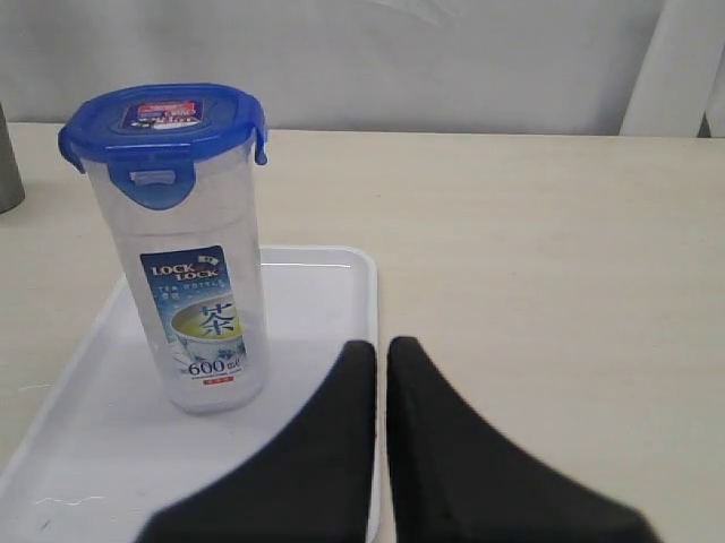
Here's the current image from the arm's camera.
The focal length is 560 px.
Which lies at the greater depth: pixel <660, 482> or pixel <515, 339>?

pixel <515, 339>

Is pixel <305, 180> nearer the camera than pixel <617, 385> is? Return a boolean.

false

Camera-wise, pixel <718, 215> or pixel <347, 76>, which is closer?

pixel <718, 215>

